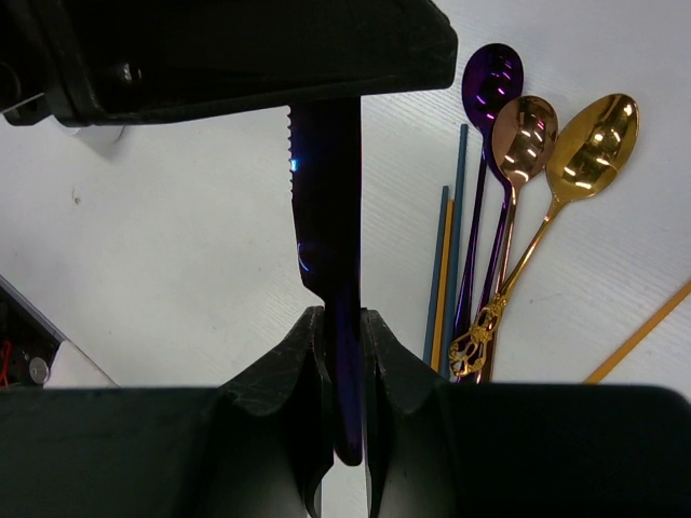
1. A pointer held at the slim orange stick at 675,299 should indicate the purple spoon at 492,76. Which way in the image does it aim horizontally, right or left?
left
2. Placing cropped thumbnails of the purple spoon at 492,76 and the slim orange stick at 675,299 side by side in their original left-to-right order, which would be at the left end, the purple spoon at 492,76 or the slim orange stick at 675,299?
the purple spoon
